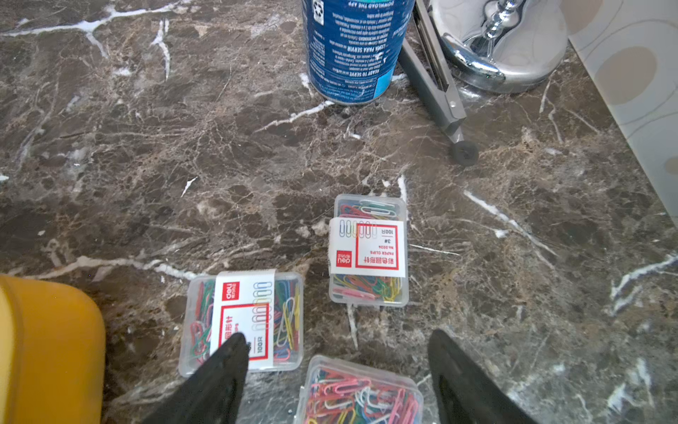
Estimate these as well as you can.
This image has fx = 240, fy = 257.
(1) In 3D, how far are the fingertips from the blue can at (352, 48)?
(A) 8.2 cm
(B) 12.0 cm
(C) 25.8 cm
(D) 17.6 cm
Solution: (D)
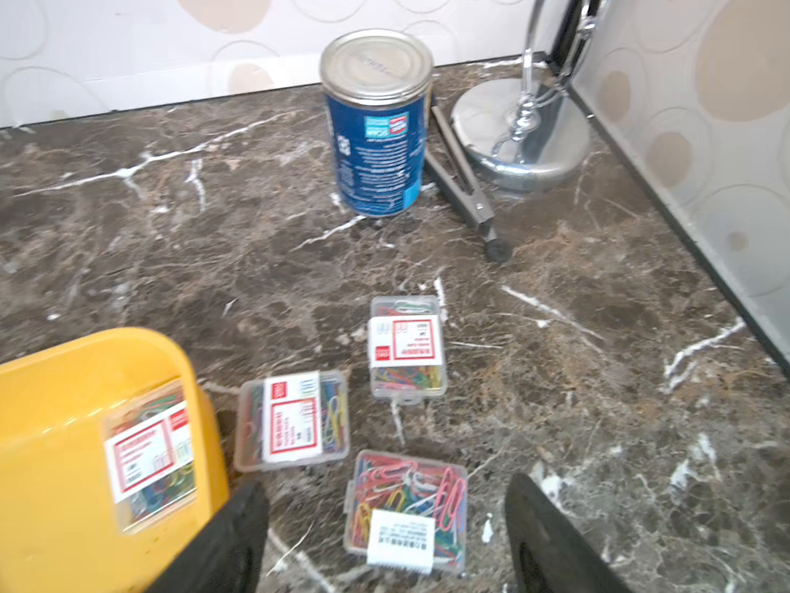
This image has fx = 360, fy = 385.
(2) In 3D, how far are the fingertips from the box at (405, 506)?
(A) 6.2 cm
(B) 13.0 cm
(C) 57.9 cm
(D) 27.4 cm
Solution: (B)
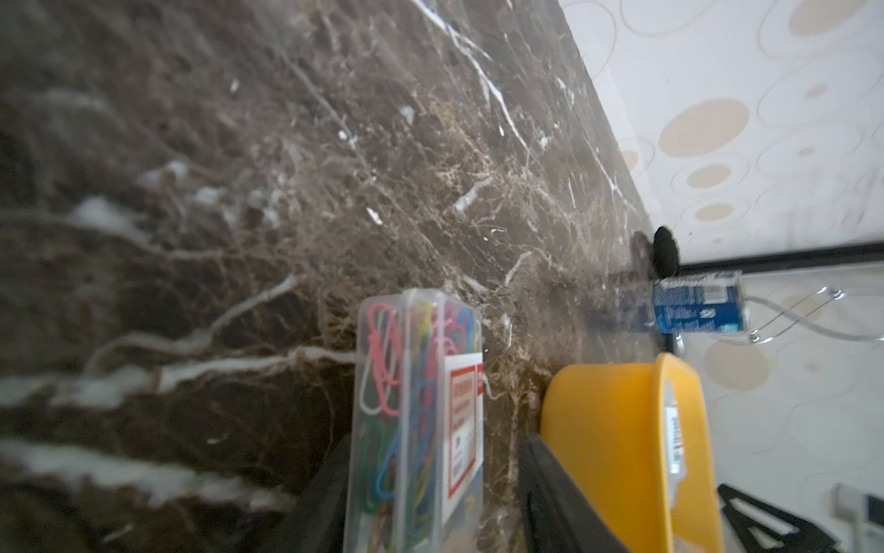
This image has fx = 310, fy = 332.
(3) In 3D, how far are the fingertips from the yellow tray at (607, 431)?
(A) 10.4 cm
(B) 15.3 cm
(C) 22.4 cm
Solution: (A)
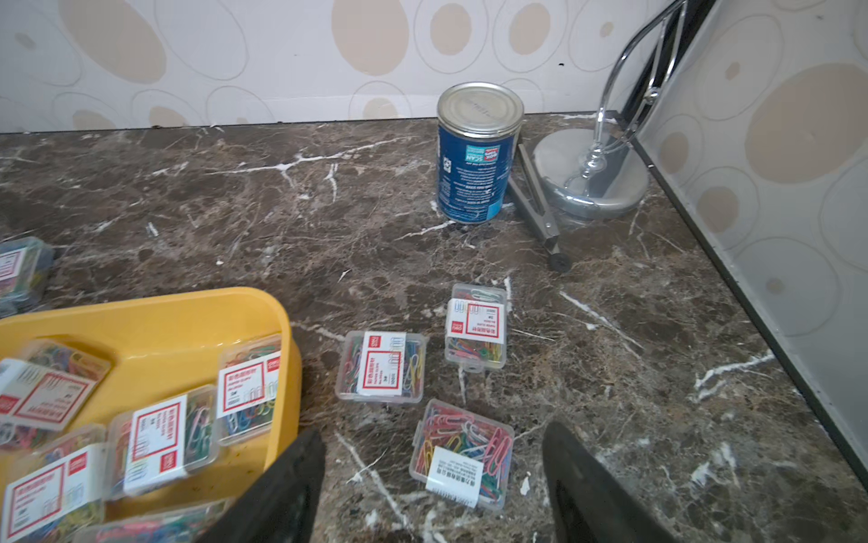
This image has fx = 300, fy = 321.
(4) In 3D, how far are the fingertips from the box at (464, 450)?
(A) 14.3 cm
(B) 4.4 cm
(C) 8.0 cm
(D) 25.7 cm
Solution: (A)
